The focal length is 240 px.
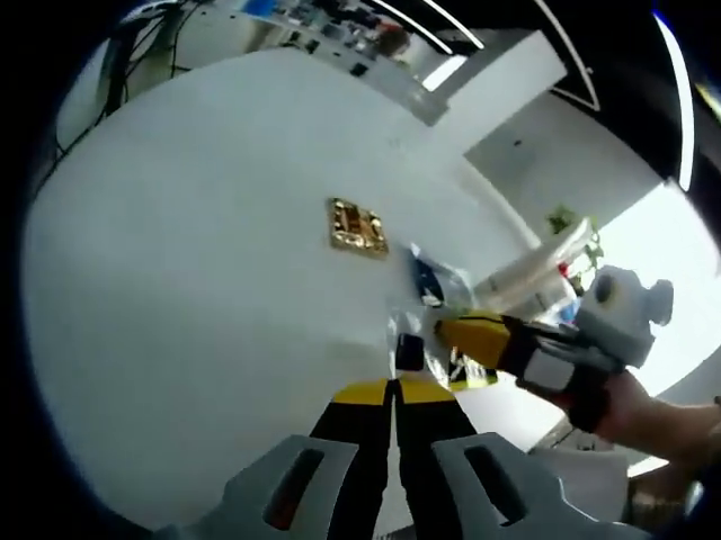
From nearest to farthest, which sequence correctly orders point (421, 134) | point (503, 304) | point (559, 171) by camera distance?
point (503, 304), point (421, 134), point (559, 171)

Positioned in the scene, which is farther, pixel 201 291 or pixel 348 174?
pixel 348 174

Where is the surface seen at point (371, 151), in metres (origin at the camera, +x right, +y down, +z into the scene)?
(-0.021, -0.205, 0.351)

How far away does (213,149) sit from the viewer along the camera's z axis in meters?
0.155

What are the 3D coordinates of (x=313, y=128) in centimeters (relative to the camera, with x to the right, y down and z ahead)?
(-9.9, -20.8, 27.8)

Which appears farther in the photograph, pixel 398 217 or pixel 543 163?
pixel 543 163

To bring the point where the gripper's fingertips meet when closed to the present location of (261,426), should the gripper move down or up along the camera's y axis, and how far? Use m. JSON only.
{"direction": "down", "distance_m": 0.029}

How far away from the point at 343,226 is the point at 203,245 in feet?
0.408

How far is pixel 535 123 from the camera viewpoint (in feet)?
7.129

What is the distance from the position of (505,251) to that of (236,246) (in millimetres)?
597

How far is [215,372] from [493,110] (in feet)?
10.061

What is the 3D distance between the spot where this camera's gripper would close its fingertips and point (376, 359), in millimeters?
43

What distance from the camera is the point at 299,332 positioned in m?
0.141

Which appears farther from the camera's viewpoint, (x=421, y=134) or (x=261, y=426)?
(x=421, y=134)

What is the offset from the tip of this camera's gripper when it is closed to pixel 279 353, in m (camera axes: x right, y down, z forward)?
(-0.058, -0.005, 0.001)

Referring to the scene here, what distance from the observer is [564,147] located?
6.375 feet

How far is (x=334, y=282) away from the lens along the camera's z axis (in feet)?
0.583

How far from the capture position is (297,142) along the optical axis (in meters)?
0.240

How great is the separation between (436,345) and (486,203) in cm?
71.5

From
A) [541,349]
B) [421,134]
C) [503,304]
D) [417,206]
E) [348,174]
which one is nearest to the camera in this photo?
[541,349]

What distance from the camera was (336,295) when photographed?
17.3 cm

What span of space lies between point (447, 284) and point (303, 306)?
17.7 cm

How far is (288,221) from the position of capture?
0.586 ft

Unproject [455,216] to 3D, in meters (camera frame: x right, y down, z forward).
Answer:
(0.137, -0.115, 0.432)

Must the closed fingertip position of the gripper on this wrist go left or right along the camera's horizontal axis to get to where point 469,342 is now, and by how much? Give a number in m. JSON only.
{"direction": "right", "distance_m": 0.058}

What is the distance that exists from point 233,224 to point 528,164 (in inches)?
126.35

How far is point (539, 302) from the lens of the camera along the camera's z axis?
24.5 centimetres
